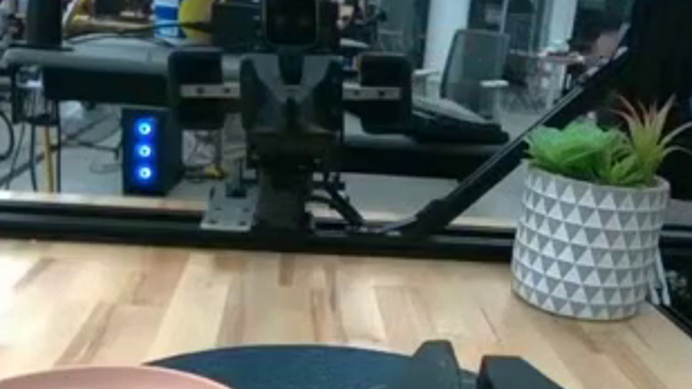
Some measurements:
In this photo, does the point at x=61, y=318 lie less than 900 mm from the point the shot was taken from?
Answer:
yes
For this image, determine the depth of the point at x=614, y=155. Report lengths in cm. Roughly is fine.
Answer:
60 cm
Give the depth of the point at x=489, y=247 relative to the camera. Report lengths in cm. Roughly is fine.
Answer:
67 cm
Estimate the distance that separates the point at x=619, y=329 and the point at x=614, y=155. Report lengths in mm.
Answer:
159 mm
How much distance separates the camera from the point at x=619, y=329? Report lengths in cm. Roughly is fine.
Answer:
52 cm
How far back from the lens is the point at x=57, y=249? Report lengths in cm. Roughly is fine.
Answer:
58 cm
